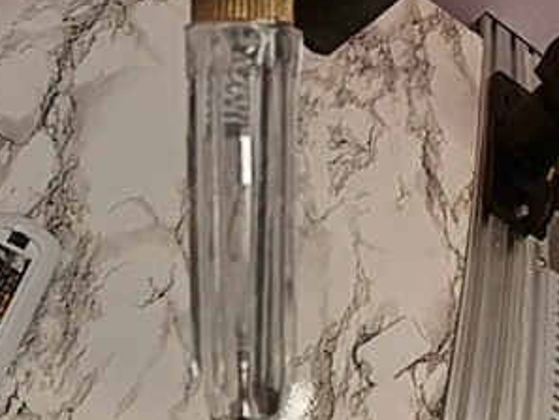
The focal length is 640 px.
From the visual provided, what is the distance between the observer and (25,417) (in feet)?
0.916

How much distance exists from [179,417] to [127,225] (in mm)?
114

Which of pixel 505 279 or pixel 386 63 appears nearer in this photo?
pixel 505 279

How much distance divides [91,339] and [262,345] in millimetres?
260

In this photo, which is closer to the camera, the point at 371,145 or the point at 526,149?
the point at 371,145

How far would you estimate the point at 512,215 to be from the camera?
1.692ft

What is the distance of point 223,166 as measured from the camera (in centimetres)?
7.6

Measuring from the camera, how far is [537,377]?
446 millimetres

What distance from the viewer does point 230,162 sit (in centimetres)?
7.5

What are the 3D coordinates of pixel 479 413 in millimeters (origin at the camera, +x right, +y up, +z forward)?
(137, -138, 406)

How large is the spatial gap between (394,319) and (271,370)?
34.6cm

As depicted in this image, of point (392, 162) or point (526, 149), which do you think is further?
point (526, 149)

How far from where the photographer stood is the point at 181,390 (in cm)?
32.4

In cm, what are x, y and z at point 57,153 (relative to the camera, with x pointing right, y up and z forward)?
(-13.2, 3.4, 36.2)

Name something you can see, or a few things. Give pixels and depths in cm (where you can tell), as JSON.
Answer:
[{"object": "clear-handled screwdriver", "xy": [239, 202]}, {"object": "aluminium rail", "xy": [512, 370], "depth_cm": 44.0}]

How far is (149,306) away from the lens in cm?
34.0

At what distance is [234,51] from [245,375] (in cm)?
4.0

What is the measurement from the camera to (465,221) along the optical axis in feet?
1.637
